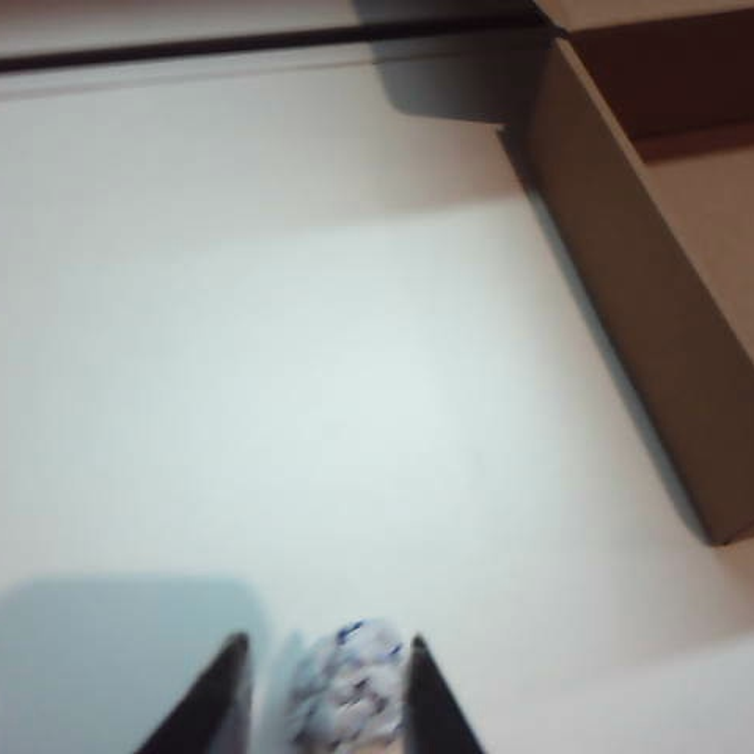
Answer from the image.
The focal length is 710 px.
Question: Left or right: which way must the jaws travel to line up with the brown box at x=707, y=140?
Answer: right

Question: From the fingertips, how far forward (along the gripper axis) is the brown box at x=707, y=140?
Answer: 29.1 centimeters

